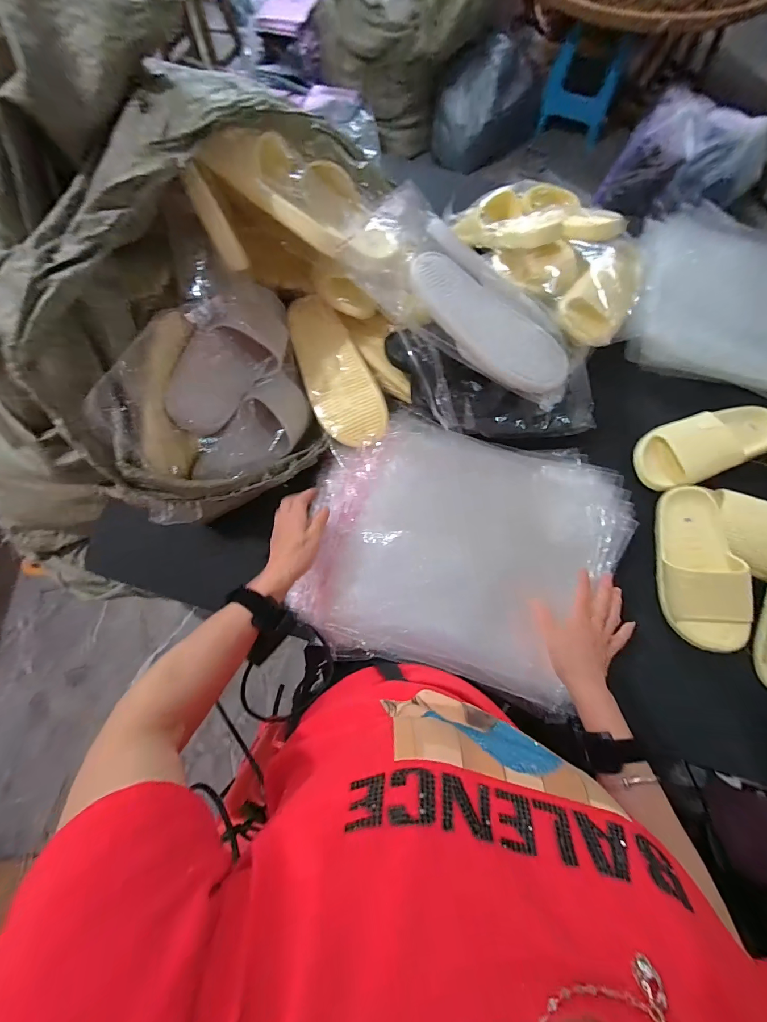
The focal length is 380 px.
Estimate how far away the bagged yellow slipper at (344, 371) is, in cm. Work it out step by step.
Opposite edges: (295, 299), (368, 445)
Real size across the line of sight: about 25.8 cm
Size in the image = sqrt((368 - 295)^2 + (445 - 299)^2) = 163 px
Depth = focal length * real size / size in the image = 380 * 25.8 / 163 = 60.1 cm
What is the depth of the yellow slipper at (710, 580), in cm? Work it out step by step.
Opposite edges: (697, 486), (710, 651)
Real size across the line of sight: about 25.3 cm
Size in the image = sqrt((710 - 697)^2 + (651 - 486)^2) = 166 px
Depth = focal length * real size / size in the image = 380 * 25.3 / 166 = 57.9 cm
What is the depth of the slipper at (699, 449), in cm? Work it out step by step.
Opposite edges: (634, 470), (766, 426)
Real size across the line of sight: about 23.1 cm
Size in the image = sqrt((766 - 634)^2 + (470 - 426)^2) = 139 px
Depth = focal length * real size / size in the image = 380 * 23.1 / 139 = 63.2 cm
